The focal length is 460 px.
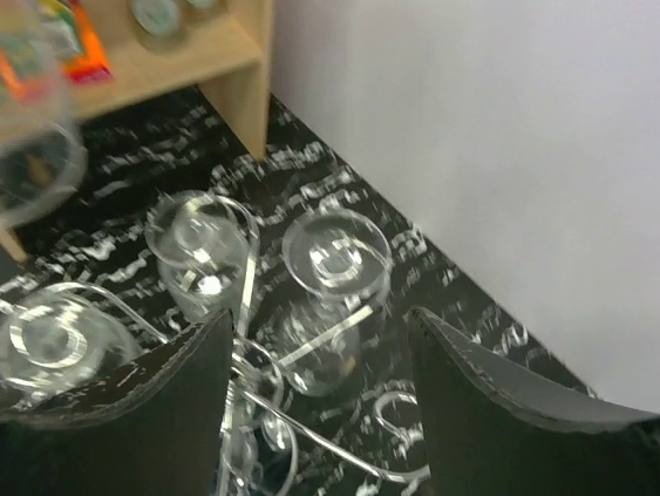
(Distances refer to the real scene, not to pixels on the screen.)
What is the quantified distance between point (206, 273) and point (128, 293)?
38.0 centimetres

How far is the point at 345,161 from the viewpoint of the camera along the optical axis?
0.817m

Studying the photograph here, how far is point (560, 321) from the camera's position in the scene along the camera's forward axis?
0.639m

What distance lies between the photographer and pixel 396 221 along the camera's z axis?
0.767 meters

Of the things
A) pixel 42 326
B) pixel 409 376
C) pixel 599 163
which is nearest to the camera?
pixel 42 326

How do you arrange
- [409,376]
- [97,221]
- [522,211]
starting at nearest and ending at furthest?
1. [522,211]
2. [409,376]
3. [97,221]

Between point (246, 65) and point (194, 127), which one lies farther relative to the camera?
point (194, 127)

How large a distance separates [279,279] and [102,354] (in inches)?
16.72

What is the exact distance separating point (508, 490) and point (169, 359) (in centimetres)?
6.9

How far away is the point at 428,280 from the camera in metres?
0.716

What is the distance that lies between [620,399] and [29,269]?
839 mm

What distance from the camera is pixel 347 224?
0.324m

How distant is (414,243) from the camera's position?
29.49 inches

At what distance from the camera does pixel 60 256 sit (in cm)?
63.8

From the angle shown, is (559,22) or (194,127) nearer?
(559,22)

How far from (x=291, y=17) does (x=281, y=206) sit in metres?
0.294

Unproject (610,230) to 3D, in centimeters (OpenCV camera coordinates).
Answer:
(31.4, -2.0, 51.3)

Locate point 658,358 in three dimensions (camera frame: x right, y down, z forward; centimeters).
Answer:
(40.0, 13.4, 55.3)

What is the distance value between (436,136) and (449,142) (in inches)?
0.87

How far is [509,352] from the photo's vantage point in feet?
2.206

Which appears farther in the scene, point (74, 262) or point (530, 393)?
point (74, 262)

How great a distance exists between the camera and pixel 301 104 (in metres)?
0.825

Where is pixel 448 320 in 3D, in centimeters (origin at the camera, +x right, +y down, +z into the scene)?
(17.7, 10.9, 68.5)
